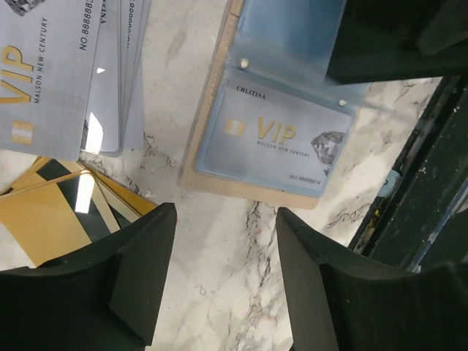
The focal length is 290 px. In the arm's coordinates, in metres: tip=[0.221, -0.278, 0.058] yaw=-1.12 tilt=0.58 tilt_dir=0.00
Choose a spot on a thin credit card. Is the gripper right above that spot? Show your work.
Thin credit card: pixel (270, 138)
Going straight down, the gripper lands at: (210, 188)
Error right in the image ≈ 0.038 m
Error up in the image ≈ 0.030 m
Image right, in the arm's axes = (cos(yaw), sin(yaw)) = (cos(-1.12), sin(-1.12)) = (0.436, -0.900)
Image up, in the arm's axes = (-sin(yaw), cos(yaw)) = (0.900, 0.436)
Move = error right × image right + error up × image up = 0.038 × (0.436, -0.900) + 0.030 × (0.900, 0.436) = (0.044, -0.021) m
Goal = tip + move = (0.221, -0.278) + (0.044, -0.021) = (0.265, -0.299) m
Distance to move = √(0.044² + (-0.021)²) = 0.049 m
Lined up (within 0.02 m)? 0.049 ≥ 0.02, so no
